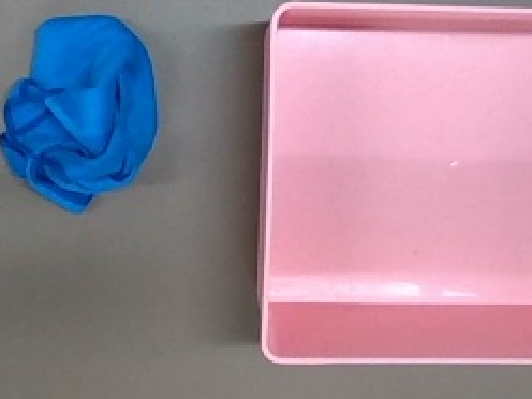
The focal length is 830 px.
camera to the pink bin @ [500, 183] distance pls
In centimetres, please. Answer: Depth: 65.1 cm.
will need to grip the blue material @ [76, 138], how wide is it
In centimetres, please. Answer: Looks like 11.2 cm.
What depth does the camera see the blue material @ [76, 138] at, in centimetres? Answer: Its depth is about 60.9 cm.
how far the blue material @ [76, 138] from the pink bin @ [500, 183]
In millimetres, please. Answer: ~333 mm
